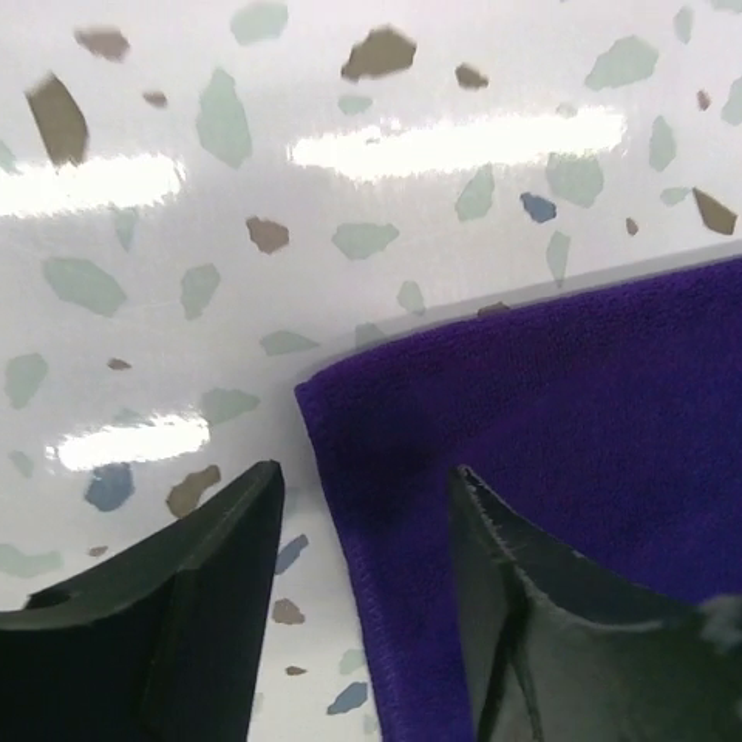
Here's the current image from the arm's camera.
If I'm looking through this camera, how far away is the purple towel located at (676, 421), in m? Use a full sentence. -> Judging by eye, the purple towel located at (676, 421) is 0.183 meters from the camera.
left/right distance from the fingertips to the purple towel located at (676, 421)
I need it in m. Use a full sentence. -> The left-right offset of the purple towel located at (676, 421) with respect to the end effector is 0.094 meters to the right.
